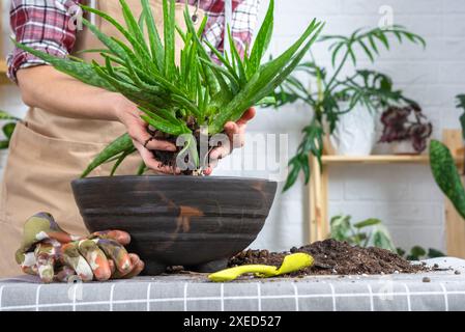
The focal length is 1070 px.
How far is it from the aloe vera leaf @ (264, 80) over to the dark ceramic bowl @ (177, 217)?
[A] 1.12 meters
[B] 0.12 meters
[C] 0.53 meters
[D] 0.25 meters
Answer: D
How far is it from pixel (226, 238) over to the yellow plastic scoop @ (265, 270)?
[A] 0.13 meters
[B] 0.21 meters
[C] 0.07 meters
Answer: A
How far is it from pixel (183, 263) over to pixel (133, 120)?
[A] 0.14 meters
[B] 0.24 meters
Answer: B
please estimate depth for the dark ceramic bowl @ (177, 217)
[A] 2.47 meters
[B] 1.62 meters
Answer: B
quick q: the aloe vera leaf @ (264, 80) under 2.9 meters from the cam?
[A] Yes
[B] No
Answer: A
